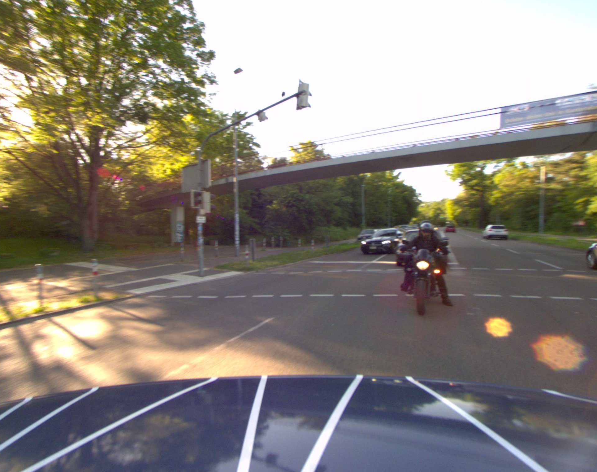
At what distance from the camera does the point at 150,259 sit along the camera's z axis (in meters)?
15.0

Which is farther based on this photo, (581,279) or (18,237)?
(18,237)

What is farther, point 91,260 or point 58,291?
point 91,260

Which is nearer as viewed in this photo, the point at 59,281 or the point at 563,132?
the point at 59,281

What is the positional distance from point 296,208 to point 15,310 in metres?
21.3

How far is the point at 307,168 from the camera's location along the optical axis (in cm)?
1830

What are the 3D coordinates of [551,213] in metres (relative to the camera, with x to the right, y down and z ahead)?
(31.47, -2.81, 39.94)

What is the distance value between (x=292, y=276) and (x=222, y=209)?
2305cm

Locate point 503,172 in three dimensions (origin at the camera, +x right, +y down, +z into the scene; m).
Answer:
(35.82, -11.34, 55.03)

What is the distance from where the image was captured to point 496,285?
8.05 metres

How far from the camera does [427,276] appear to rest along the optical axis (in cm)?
536

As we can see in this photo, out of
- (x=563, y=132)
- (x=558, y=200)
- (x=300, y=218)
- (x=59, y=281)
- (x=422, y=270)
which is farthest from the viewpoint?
(x=558, y=200)

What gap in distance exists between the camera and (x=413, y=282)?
5564 mm

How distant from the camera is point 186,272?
11100mm

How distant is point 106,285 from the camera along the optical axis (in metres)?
8.47

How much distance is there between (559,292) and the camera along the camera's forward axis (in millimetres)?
7344

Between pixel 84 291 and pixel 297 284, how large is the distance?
246 inches

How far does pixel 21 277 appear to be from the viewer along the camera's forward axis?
9619 mm

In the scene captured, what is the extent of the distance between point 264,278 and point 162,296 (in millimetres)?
3797

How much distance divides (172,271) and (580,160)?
46.9m

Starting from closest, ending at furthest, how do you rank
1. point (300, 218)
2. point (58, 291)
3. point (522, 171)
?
point (58, 291)
point (300, 218)
point (522, 171)

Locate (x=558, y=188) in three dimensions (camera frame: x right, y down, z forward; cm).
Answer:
(3092, -575, 3827)

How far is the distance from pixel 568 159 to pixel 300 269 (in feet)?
137
